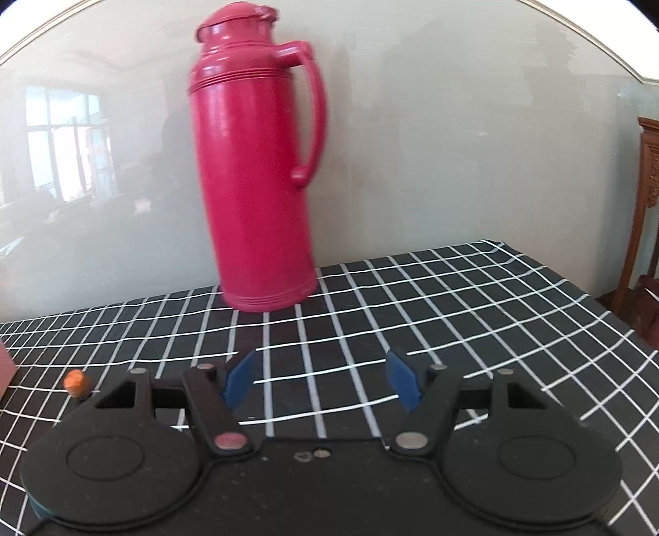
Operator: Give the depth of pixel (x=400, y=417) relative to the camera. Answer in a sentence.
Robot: Along the camera's viewing axis, pixel (x=400, y=417) is 21.1 cm out.
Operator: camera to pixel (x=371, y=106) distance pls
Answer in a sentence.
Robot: From where the picture was taken, pixel (x=371, y=106) is about 40.4 cm away.
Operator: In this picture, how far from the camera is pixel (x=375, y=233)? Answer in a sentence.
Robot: Seen from the camera, pixel (x=375, y=233) lies at a depth of 48.4 cm.
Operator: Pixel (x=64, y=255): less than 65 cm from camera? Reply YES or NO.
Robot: YES.
